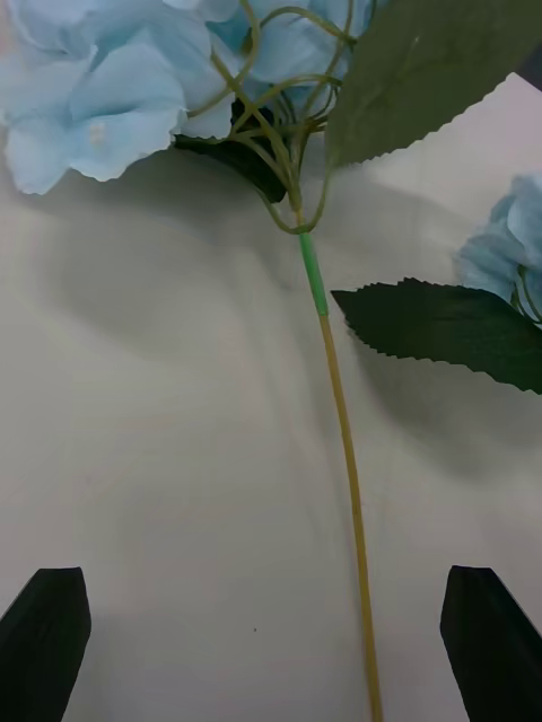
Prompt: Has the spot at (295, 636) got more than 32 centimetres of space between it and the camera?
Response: No

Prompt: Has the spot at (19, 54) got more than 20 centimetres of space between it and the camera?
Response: No

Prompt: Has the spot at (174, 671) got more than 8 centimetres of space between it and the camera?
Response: Yes

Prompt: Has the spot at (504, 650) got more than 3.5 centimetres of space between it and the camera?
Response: Yes

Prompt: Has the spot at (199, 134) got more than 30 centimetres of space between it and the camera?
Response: No

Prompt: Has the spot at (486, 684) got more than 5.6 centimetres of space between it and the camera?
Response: Yes

